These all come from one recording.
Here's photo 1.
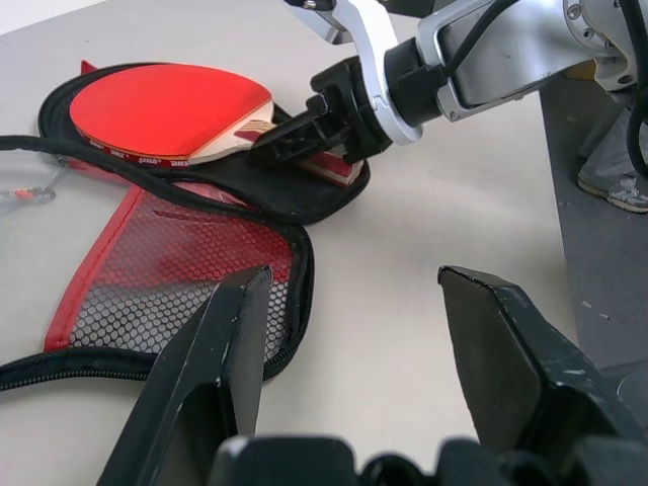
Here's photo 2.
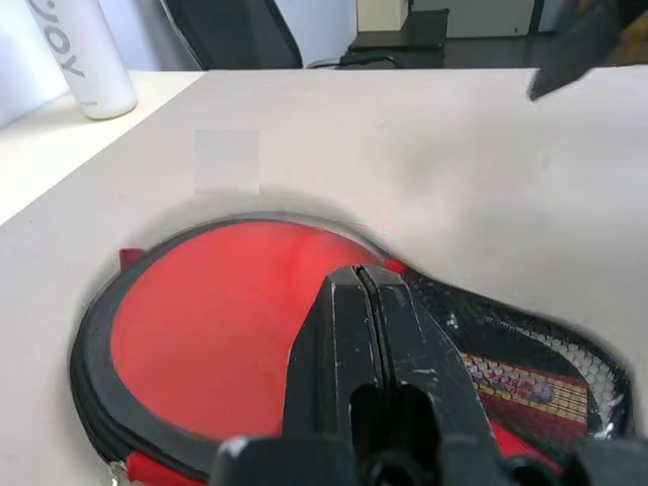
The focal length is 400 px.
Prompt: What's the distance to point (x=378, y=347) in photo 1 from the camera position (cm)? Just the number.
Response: 20.5

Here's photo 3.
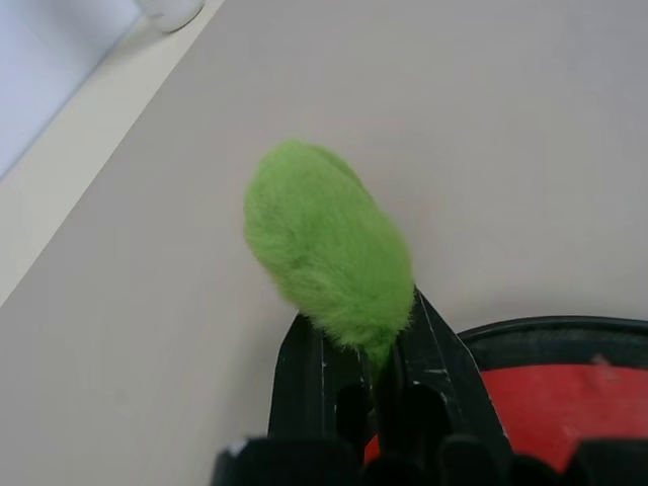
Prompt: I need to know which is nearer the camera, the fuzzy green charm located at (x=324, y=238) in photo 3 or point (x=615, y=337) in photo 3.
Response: fuzzy green charm located at (x=324, y=238) in photo 3

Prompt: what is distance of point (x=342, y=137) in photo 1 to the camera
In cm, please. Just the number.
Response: 25.8

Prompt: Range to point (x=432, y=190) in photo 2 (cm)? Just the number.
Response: 32.8

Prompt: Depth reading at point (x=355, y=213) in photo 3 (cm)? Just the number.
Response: 7.0

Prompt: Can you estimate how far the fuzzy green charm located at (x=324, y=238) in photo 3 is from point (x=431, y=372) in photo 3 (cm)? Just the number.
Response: 2.7

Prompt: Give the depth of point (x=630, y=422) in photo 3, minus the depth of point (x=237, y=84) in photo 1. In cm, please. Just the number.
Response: -25.4

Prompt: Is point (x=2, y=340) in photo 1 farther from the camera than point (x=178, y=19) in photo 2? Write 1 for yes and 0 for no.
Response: 0

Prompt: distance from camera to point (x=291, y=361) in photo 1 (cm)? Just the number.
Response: 19.6

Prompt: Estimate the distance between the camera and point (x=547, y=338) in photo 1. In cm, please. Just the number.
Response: 6.7

